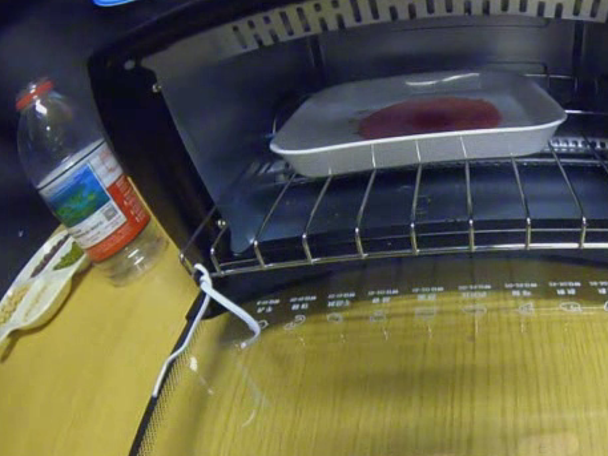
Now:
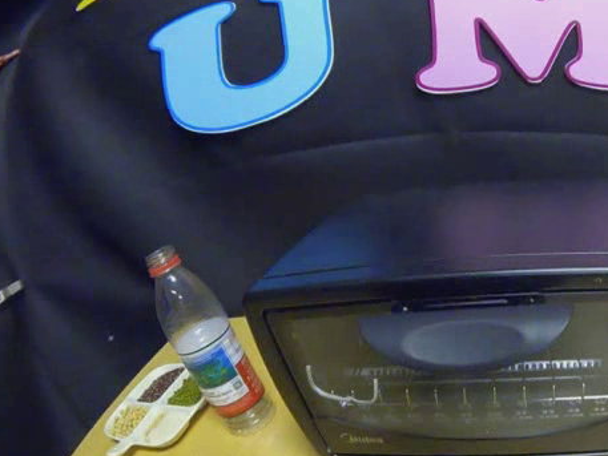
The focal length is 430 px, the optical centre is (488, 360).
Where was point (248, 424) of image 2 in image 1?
[130, 268]
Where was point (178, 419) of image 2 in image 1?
[57, 285]
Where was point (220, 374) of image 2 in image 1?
[86, 202]
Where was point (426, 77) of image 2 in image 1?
out of view
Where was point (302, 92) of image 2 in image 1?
out of view
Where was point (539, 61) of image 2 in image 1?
out of view
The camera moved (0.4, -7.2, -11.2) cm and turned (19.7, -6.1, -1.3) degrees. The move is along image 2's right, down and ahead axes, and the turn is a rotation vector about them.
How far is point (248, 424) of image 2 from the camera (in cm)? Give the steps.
Same point in image 1: (130, 268)
Lens distortion: too large to triangulate
Estimated depth ≈ 37.0 cm
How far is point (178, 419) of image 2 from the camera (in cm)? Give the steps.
Same point in image 1: (57, 285)
Lens distortion: too large to triangulate
Estimated depth ≈ 37.9 cm
